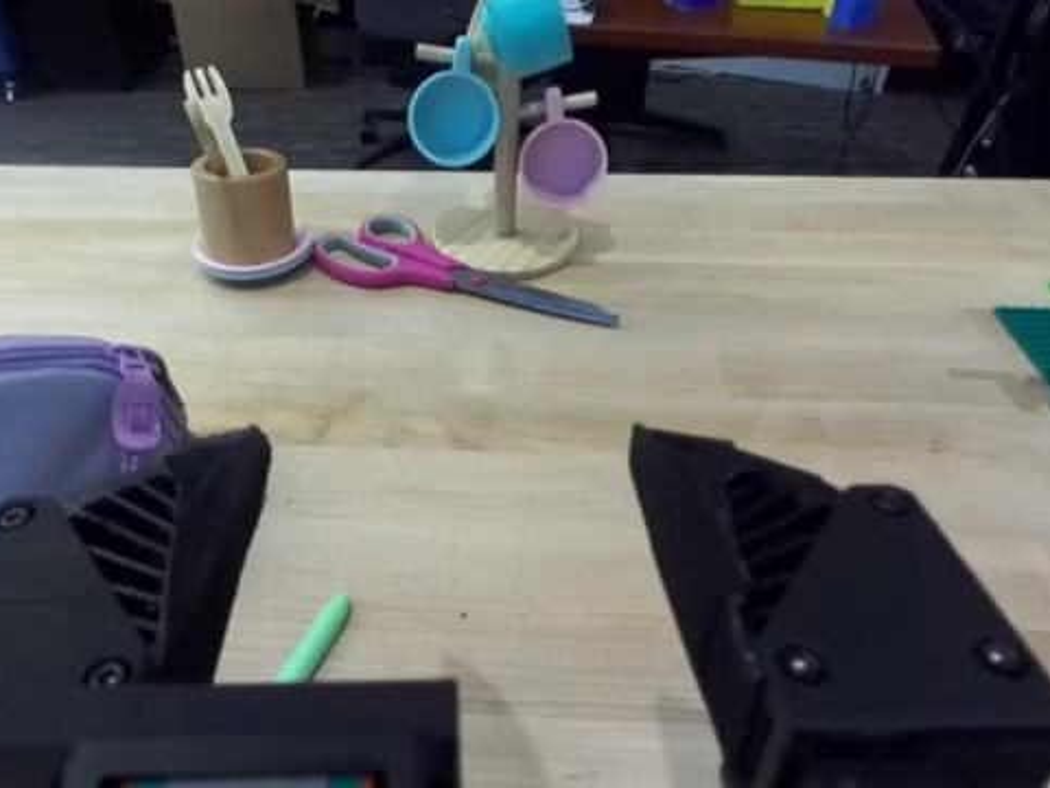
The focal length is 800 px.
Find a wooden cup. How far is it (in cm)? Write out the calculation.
Pixel: (243, 204)
Edge pixels: (200, 214), (289, 201)
Apparent size = √((289 - 200)² + (214 - 201)²) = 90 px
Real size ≈ 5.5 cm
Distance = focal length · real size / apparent size = 800 · 5.5 / 90 = 48.9 cm
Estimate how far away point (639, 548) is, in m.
0.35
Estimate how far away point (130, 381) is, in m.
0.32
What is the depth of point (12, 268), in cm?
53.4
